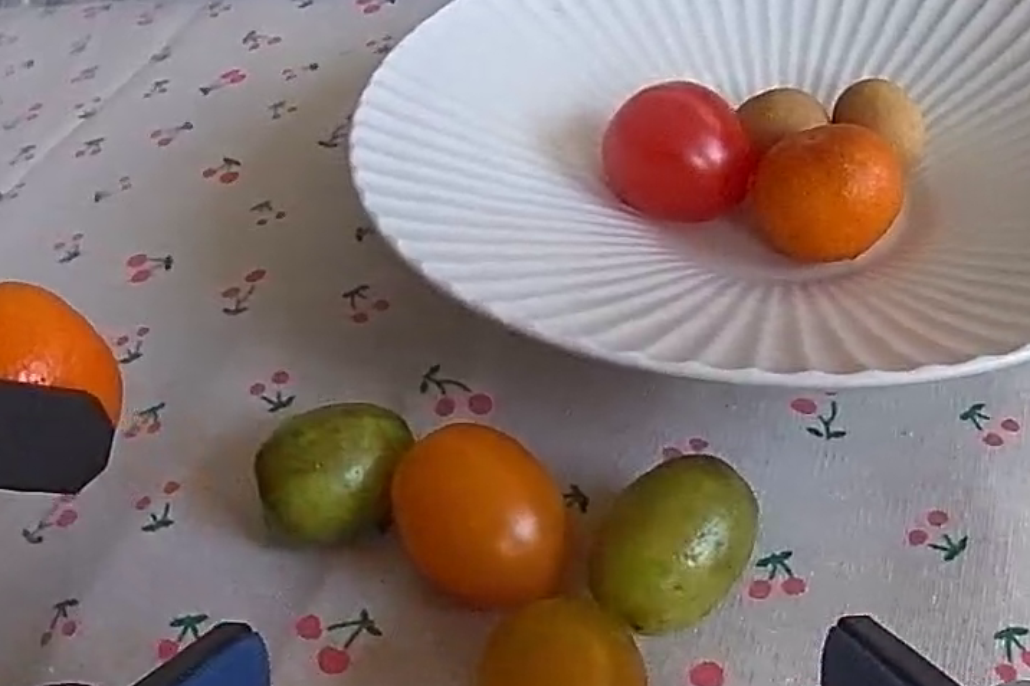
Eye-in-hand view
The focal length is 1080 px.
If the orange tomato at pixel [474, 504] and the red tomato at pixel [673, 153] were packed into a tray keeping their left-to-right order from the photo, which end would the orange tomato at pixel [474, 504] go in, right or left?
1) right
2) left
2) left
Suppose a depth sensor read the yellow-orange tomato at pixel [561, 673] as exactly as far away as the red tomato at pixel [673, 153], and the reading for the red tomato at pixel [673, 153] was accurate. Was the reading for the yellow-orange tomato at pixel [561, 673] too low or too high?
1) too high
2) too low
1) too high
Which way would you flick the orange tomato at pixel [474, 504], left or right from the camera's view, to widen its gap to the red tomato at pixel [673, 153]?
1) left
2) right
1) left
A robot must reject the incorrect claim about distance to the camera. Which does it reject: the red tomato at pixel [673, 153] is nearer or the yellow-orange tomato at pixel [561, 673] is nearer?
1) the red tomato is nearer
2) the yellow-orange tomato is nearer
1) the red tomato is nearer
